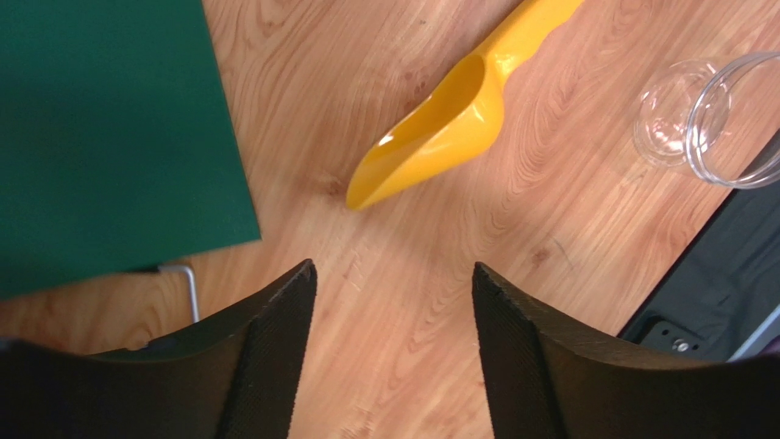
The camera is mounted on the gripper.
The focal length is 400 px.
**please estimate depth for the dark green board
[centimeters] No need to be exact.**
24

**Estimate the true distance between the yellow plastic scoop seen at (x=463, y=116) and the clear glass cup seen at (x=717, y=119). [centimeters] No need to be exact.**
23

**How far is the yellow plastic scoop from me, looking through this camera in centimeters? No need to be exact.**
22

